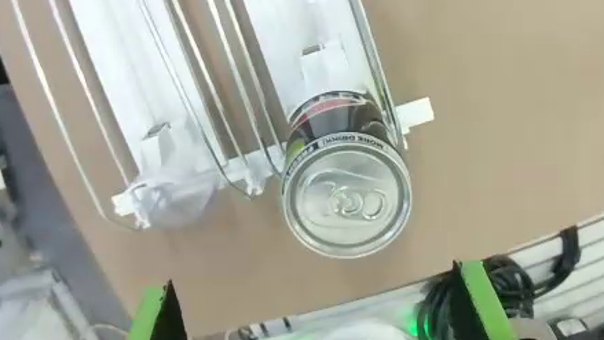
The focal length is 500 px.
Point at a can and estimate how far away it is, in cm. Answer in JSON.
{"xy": [346, 186], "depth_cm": 20.3}
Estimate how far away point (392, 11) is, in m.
0.320
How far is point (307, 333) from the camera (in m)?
0.573
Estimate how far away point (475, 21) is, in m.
0.321
